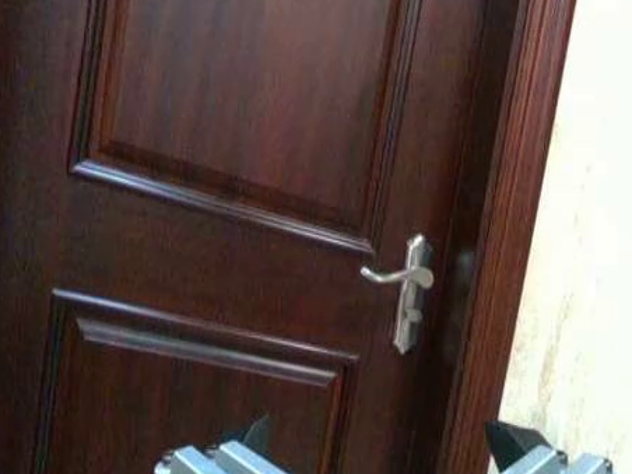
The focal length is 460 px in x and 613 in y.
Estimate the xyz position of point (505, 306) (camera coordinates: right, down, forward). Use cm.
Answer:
(27.9, 7.6, 64.1)

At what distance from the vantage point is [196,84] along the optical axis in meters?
0.68

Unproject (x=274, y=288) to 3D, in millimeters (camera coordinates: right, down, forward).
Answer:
(-61, 60, 709)

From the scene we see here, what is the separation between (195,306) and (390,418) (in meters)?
0.34

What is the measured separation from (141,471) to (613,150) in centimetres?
81.8

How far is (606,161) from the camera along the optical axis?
26.98 inches

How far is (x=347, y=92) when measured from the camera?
0.71 m

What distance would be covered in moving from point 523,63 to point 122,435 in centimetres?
71.6

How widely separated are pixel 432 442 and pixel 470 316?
0.538ft

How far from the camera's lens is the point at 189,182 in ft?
2.24

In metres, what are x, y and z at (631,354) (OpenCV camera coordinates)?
(0.526, 0.146, 0.703)

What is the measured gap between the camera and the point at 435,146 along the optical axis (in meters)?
0.74

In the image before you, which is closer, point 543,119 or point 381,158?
point 543,119

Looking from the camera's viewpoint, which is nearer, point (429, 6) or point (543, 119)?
point (543, 119)

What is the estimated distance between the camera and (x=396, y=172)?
729 mm

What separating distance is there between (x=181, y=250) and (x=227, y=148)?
13.1cm

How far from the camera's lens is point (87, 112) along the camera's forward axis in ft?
2.16

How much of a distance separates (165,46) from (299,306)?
0.34 meters

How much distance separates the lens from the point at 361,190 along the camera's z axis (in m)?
0.72

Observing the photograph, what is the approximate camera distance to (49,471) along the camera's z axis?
673 millimetres
